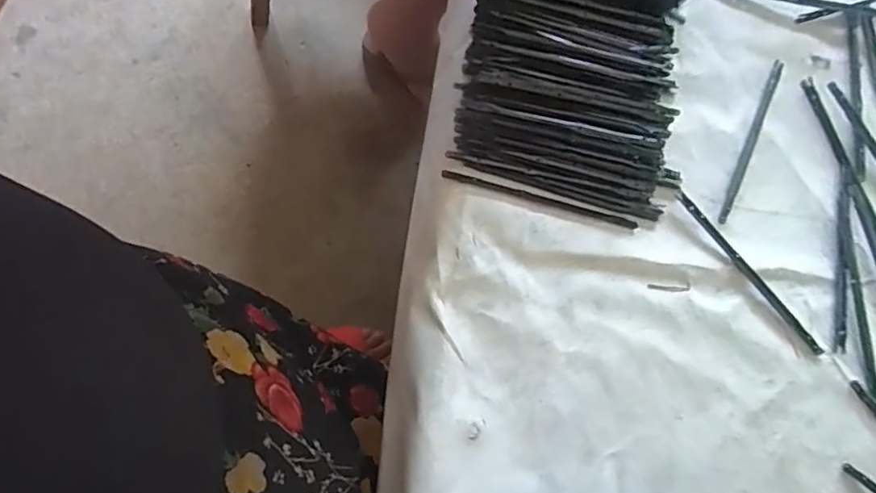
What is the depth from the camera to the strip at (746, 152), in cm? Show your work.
Edges: (780, 60), (719, 224)
Physical span across the line of sight ≈ 12.2 cm
Span in pixels = √((780 − 719)² + (224 − 60)²) = 175 px
Focal length ≈ 590 px
Depth = focal length × physical span / span in pixels = 590 × 12.2 / 175 = 41.1 cm
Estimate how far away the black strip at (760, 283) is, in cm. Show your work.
Edges: (677, 193), (822, 355)
Physical span across the line of sight ≈ 14.4 cm
Span in pixels = √((822 − 677)² + (355 − 193)²) = 217 px
Depth = focal length × physical span / span in pixels = 590 × 14.4 / 217 = 39.2 cm
